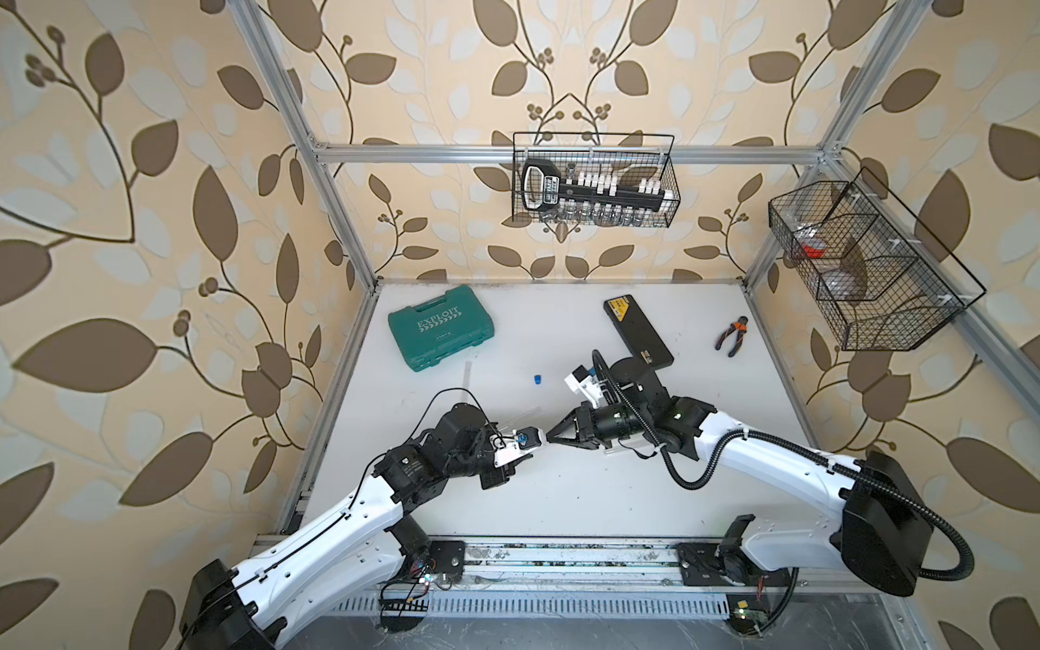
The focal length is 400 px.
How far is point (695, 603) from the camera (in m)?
0.718
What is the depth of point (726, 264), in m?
1.209
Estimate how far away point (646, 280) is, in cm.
126.6
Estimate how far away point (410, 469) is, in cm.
55.3
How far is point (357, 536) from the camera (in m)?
0.486
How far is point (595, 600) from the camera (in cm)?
72.1
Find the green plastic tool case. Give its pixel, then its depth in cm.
(427, 332), 104.8 cm
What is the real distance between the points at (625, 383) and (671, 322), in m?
0.570
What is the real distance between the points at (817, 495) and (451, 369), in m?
0.800
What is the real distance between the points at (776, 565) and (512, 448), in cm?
44.0
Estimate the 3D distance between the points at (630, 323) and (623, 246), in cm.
23.0
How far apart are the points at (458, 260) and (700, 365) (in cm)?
74.4
